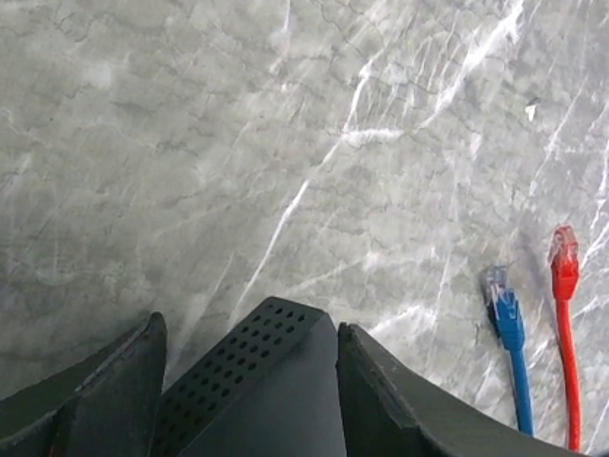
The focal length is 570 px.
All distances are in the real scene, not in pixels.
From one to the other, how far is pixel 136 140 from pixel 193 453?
0.259ft

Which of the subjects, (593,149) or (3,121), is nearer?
(3,121)

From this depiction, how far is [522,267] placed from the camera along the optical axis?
0.913 ft

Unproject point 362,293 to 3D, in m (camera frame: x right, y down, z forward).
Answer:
(0.020, 0.023, 0.204)

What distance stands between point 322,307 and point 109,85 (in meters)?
0.097

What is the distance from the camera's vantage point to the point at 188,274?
155 mm

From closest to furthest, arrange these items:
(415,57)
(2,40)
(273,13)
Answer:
(2,40) < (273,13) < (415,57)

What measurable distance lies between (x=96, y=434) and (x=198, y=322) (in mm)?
67

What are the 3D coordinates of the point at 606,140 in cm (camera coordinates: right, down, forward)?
(16.7, -4.8, 32.8)

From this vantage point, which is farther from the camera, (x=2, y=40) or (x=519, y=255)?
(x=519, y=255)

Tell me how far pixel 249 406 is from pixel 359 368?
4.1cm

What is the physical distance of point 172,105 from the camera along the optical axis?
149 millimetres

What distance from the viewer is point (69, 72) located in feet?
0.428

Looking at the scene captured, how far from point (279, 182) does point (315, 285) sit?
3.7cm

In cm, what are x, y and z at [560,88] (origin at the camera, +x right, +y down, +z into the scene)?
(12.3, -6.7, 28.6)

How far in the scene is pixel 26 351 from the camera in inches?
5.03

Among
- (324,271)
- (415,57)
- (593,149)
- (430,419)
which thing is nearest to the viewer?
(430,419)

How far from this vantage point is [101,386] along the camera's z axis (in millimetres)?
96

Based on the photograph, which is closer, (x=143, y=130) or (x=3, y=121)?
(x=3, y=121)

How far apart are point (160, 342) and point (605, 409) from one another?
0.334 m

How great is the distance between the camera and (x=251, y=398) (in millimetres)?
144

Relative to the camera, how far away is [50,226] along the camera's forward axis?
13.0 centimetres

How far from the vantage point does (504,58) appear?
25.1 centimetres
